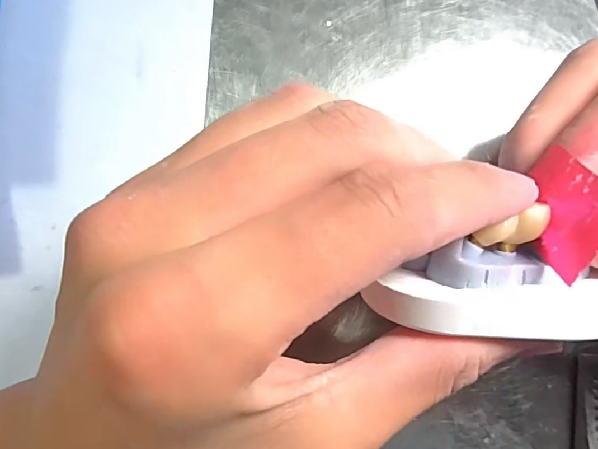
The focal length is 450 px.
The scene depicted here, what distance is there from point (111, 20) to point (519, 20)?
0.17m

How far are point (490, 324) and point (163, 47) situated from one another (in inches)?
6.33

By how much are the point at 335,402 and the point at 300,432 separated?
0.034ft

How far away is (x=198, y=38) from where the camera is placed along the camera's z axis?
0.610 ft

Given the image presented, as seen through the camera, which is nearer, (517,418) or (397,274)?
(397,274)

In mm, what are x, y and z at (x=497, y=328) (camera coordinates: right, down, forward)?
(44, 23, 103)

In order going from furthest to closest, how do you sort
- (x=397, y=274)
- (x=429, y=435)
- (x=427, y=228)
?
1. (x=429, y=435)
2. (x=397, y=274)
3. (x=427, y=228)

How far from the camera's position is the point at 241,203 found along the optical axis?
0.08 metres

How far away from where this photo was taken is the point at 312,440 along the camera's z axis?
96 millimetres

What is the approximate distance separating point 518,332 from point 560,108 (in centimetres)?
6.5

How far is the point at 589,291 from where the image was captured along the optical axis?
113mm

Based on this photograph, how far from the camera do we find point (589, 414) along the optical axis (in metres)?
0.17

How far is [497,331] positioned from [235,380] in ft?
0.21

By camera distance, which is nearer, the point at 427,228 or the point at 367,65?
the point at 427,228

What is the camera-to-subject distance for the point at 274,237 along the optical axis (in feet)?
0.24

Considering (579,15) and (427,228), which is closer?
(427,228)

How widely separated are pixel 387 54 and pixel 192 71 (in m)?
0.08

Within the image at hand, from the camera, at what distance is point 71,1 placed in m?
0.18

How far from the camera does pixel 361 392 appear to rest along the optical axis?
0.332 feet

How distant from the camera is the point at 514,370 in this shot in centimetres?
17.6

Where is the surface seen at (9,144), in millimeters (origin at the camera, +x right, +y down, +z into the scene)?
(-118, -33, 175)

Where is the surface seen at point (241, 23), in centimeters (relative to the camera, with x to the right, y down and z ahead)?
(-2.4, -8.2, 18.5)

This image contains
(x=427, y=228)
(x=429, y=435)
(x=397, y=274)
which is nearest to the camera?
(x=427, y=228)
